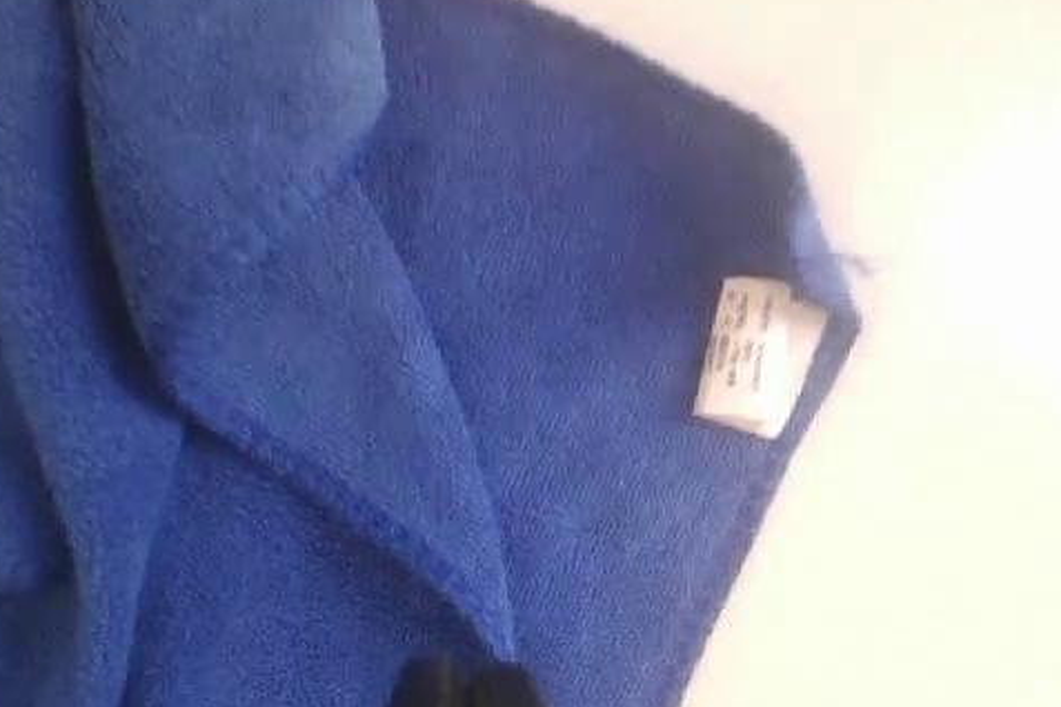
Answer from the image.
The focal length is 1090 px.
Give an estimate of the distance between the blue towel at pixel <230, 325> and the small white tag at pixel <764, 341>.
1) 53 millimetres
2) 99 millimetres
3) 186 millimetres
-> 2
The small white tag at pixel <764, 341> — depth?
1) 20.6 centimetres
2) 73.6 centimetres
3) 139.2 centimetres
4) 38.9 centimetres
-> 1
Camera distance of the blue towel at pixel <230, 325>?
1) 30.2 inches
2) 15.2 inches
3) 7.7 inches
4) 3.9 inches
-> 3
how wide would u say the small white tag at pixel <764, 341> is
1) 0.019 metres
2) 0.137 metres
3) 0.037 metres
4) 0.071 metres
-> 1
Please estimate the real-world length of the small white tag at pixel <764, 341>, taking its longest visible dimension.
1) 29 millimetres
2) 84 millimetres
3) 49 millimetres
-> 1
